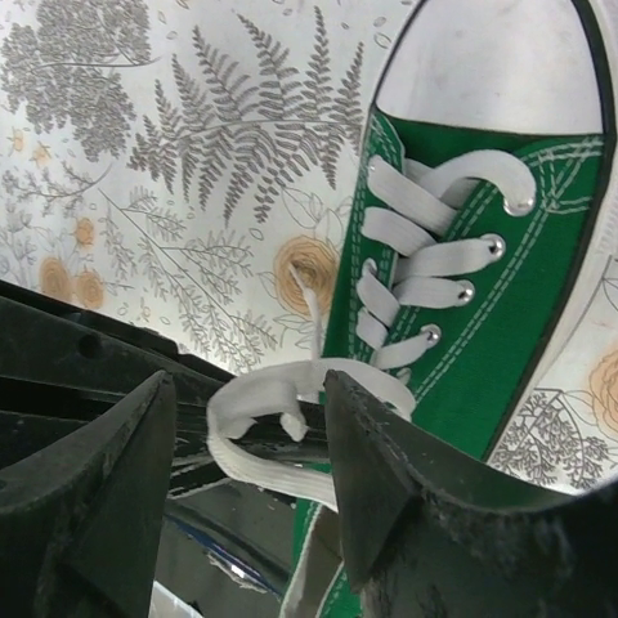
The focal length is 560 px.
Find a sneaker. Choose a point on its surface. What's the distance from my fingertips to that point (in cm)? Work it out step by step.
Where the fingertips would meet: pixel (249, 383), depth ≈ 14.9 cm
Sneaker: pixel (502, 148), depth ≈ 17.1 cm
Ahead = object depth − fingertip depth = 17.1 − 14.9 = 2.2 cm
Right of the fingertips ≈ 7.8 cm
Down from the fingertips ≈ -7.0 cm
Total distance = √(ahead² + right² + down²) = √(2.2² + 7.8² + (-7.0)²) = 10.7 cm
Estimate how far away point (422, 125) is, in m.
0.18
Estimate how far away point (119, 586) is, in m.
0.09
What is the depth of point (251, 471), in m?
0.16
